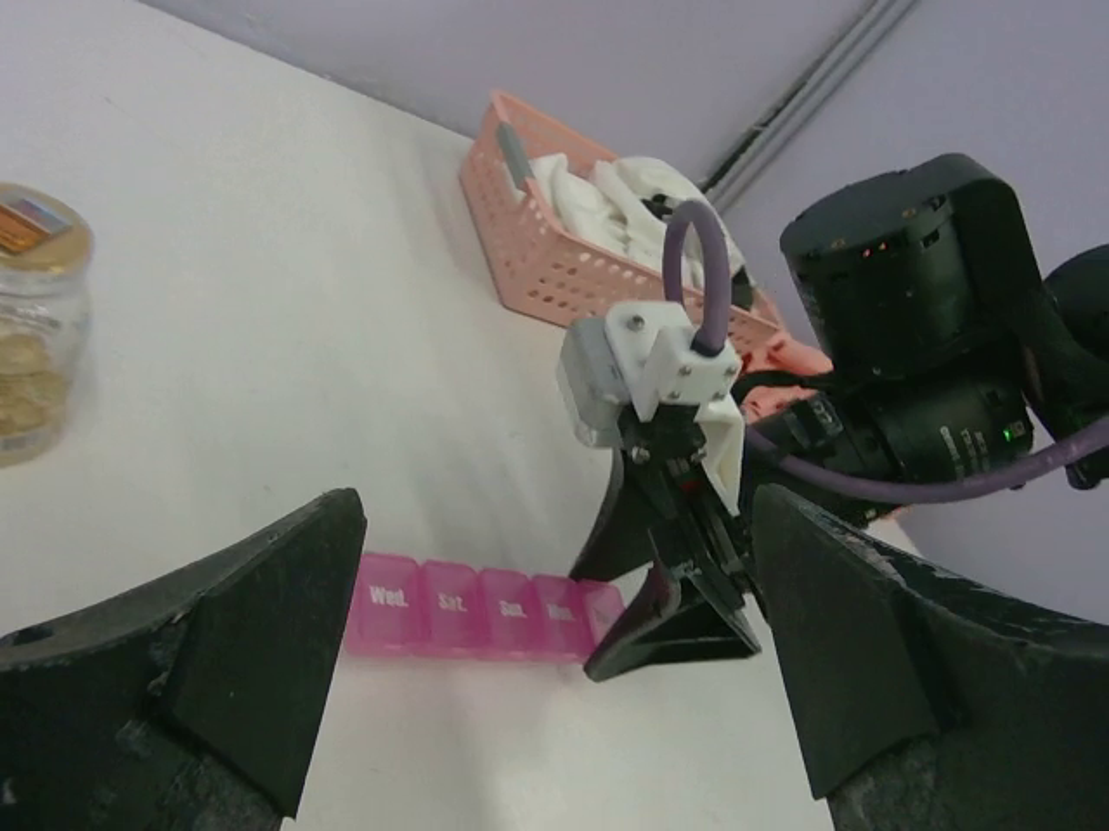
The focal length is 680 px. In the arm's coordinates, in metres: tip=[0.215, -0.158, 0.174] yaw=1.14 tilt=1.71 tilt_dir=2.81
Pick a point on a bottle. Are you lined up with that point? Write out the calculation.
Bottle: at (44, 234)
Spot straight below the gripper: (289, 766)
Error right in the image ≈ -0.142 m
Error up in the image ≈ 0.093 m
Image right, in the arm's axes = (cos(yaw), sin(yaw)) = (cos(1.14), sin(1.14)) = (0.418, 0.909)
Image up, in the arm's axes = (-sin(yaw), cos(yaw)) = (-0.909, 0.418)
Move = error right × image right + error up × image up = -0.142 × (0.418, 0.909) + 0.093 × (-0.909, 0.418) = (-0.144, -0.090) m
New position = tip + move = (0.215, -0.158) + (-0.144, -0.090) = (0.071, -0.248) m
Length of the move = √((-0.144)² + (-0.090)²) = 0.170 m
Lined up (within 0.02 m)? 0.170 ≥ 0.02, so no
